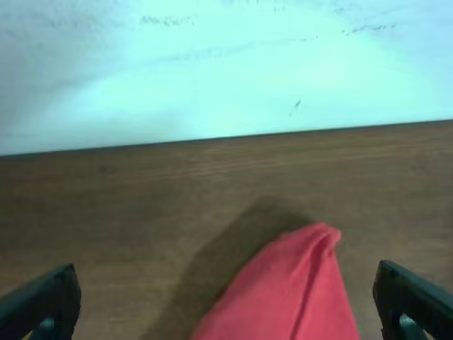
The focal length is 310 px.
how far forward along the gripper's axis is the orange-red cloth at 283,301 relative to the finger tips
5 centimeters.

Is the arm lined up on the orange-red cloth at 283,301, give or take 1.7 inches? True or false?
False.

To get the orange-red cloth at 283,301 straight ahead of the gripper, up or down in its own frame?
Down.

